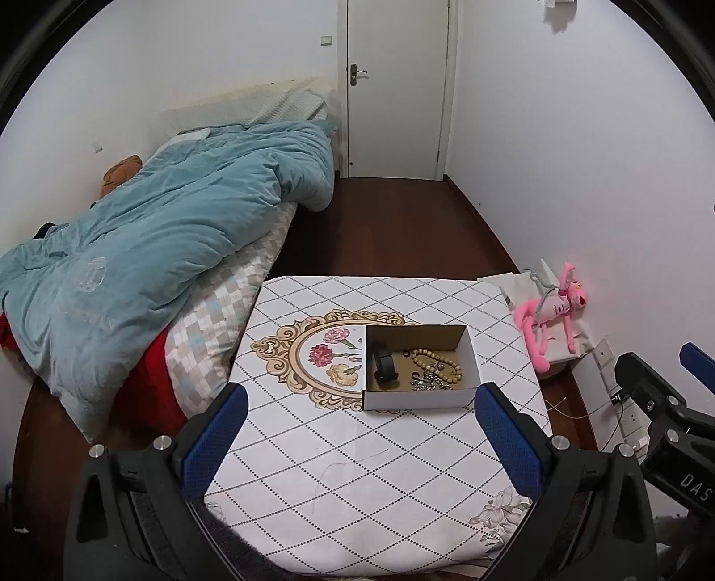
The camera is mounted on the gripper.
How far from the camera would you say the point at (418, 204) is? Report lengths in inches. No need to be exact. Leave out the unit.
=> 75
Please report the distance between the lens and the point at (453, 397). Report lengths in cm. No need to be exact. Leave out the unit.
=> 38
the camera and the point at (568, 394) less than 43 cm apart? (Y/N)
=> N
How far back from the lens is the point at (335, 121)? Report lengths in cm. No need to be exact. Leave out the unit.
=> 180
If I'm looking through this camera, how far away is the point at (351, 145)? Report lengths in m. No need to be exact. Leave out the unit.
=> 2.04
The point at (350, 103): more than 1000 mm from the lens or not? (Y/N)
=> Y
